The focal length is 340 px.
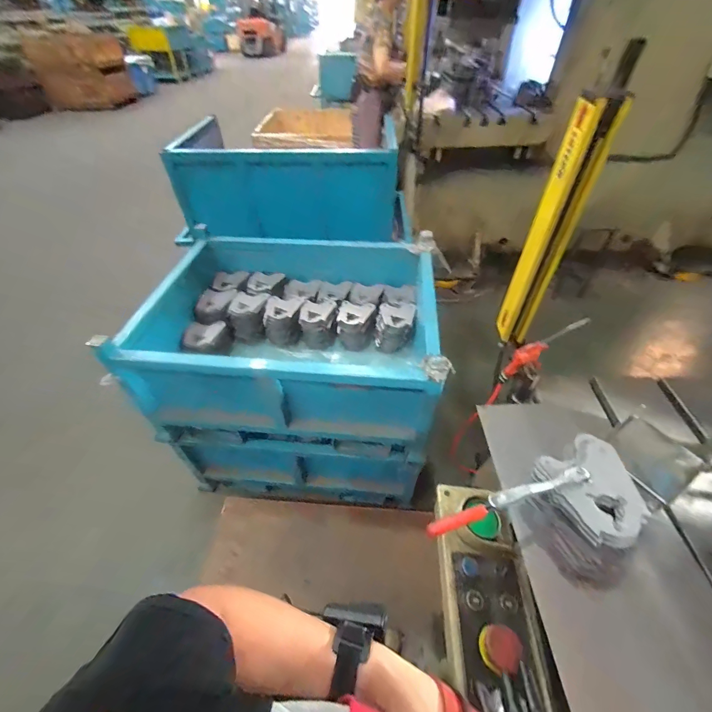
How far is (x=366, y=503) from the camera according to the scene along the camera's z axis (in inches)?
53.80

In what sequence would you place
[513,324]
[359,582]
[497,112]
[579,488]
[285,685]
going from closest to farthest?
[285,685], [579,488], [513,324], [359,582], [497,112]

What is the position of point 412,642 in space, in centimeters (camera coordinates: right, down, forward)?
(18.5, 93.9, 110.6)

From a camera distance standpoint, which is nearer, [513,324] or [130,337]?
[513,324]

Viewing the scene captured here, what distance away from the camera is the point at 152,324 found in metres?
1.159

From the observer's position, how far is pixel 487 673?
50.1 cm

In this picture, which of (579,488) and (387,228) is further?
(387,228)

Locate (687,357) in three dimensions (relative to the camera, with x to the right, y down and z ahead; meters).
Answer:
(2.068, 0.012, 2.108)

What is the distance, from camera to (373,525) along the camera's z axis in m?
1.320

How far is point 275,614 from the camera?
1.102 ft

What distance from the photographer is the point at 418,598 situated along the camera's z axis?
1165 millimetres

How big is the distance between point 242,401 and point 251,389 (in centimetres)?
6.9

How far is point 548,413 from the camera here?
75.7 cm

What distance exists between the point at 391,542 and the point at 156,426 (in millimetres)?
954

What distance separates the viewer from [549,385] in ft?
2.762

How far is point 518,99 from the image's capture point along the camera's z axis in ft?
6.726

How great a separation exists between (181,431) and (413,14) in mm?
2032

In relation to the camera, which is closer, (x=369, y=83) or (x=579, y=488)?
(x=579, y=488)

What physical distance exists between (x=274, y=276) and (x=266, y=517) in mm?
966

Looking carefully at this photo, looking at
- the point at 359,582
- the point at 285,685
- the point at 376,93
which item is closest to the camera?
the point at 285,685

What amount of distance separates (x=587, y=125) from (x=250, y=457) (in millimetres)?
1345

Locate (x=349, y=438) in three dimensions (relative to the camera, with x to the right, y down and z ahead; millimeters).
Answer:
(-23, 297, 1215)

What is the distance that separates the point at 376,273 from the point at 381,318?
286 millimetres
